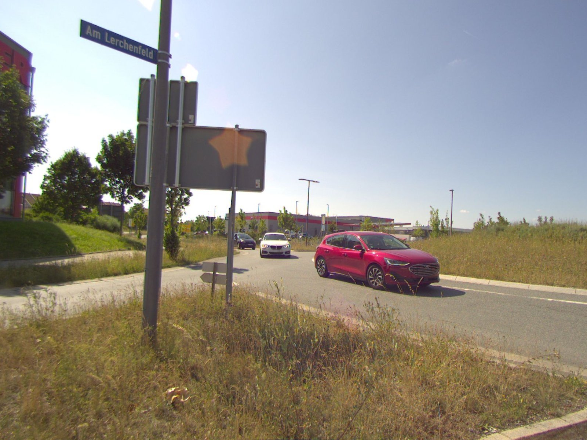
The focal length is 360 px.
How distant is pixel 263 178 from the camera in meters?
5.58

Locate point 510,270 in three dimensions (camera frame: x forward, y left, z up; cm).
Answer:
(1137, -692, -155)

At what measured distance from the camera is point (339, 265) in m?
10.5

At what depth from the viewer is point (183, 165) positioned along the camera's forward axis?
5.34 metres

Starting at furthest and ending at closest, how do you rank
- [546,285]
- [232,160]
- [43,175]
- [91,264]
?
[43,175]
[91,264]
[546,285]
[232,160]

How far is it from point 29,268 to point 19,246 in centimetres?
610

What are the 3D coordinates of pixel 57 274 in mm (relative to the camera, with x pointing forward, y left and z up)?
(10108, 6526, -1463)

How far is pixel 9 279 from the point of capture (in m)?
9.21

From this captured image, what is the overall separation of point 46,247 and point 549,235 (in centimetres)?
2165

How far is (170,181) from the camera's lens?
5296mm

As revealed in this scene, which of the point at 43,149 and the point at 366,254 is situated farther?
the point at 43,149

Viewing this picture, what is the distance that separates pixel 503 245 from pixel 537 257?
1.61 m

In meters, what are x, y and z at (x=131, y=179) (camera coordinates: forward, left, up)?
(5.30, 2.35, 0.57)

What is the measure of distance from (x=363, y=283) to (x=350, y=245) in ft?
3.76

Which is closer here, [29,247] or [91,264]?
[91,264]

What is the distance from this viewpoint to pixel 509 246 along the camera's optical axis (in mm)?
14202

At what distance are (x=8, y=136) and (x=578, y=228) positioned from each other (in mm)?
22961

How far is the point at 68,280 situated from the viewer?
379 inches

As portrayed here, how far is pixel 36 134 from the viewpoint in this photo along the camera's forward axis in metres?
14.7

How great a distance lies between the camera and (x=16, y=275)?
9.37 metres

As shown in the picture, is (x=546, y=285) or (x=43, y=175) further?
(x=43, y=175)

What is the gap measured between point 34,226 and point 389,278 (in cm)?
1931

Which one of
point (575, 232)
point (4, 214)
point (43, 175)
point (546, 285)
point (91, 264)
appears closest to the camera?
point (546, 285)
